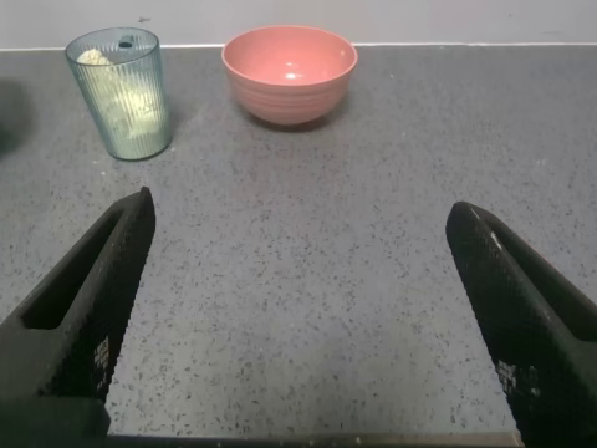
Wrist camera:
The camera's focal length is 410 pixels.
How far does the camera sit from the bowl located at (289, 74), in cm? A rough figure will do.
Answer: Approx. 51 cm
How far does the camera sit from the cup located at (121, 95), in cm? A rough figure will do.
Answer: Approx. 37 cm
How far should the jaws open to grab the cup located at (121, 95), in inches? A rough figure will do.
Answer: Approx. 3 in
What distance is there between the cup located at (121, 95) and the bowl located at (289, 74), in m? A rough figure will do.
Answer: Approx. 0.23 m
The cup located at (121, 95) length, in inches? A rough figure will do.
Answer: Approx. 5 in
